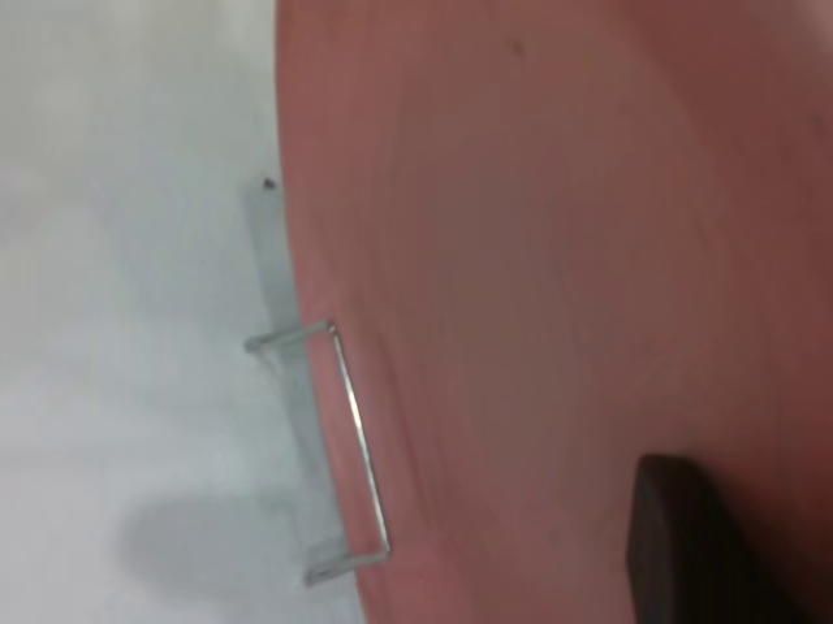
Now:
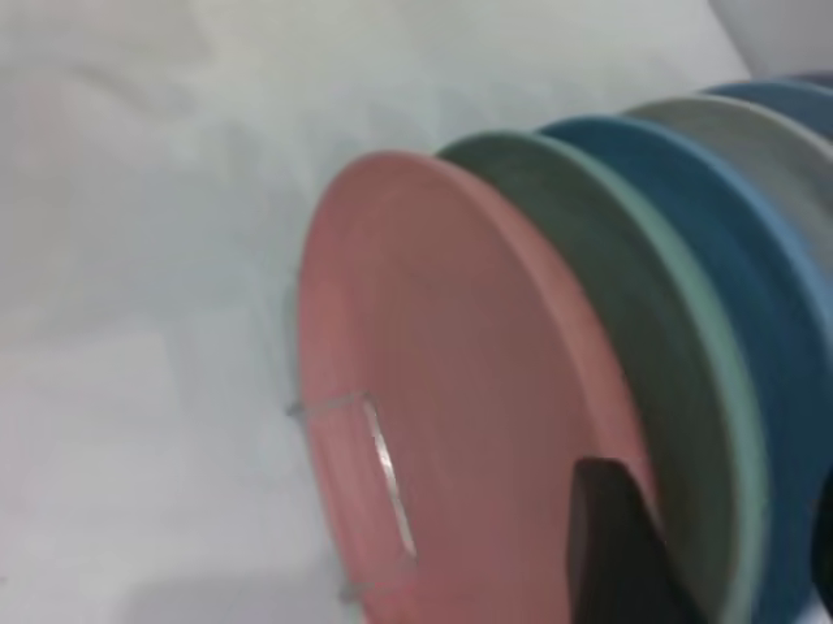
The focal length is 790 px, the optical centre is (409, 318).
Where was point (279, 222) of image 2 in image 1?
[253, 113]
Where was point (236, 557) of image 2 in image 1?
[177, 518]
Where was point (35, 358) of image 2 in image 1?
out of view
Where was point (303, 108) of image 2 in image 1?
out of view
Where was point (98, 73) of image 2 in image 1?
out of view
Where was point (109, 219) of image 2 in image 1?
[39, 92]
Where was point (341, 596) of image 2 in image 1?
[305, 571]
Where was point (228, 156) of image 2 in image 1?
[194, 25]
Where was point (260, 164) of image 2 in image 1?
[235, 38]
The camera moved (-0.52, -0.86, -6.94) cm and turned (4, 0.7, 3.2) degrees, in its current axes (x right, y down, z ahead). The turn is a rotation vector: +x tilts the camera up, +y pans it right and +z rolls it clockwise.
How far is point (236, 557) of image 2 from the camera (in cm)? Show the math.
Same point in image 1: (177, 518)
Lens distortion: small
Corrected for the turn = (177, 518) rotated by (-4, -0.7, -3.2) degrees = (175, 592)
Shift in x = 175 - 236 = -61 px
Pixels from centre = 175 - 409 = -234 px
Depth = (focal length * move right - pixels from centre * move ahead) / shift = (790 * (-0.52) - (-234) * (-6.94)) / (-61) = (-410.8 - 1623.96) / (-61) = -2034.76 / (-61) = 33.4 cm
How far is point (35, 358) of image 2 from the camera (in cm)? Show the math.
Same point in image 1: out of view, so can't triangulate
Depth by eye ≈ 33.6 cm
